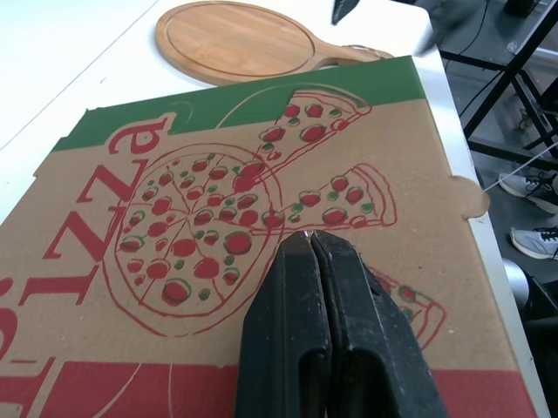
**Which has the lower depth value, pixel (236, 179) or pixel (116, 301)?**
Measured from the camera, the closer of pixel (236, 179) and pixel (116, 301) is pixel (116, 301).

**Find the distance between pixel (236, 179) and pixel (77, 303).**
Going straight from pixel (236, 179) to pixel (77, 303) covers 74 millimeters.

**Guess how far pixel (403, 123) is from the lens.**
From where the picture was taken, pixel (403, 123) is about 139 millimeters away.

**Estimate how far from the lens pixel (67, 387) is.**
By my estimate, pixel (67, 387) is 101 millimeters from the camera.

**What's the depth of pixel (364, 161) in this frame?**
The depth of pixel (364, 161) is 129 millimeters.

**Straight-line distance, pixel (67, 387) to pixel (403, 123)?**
Going straight from pixel (67, 387) to pixel (403, 123) covers 149 millimeters.

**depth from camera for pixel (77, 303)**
Along the camera's viewing axis, pixel (77, 303) is 120 millimeters out.

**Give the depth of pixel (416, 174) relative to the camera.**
In camera coordinates, pixel (416, 174) has a depth of 120 millimeters.

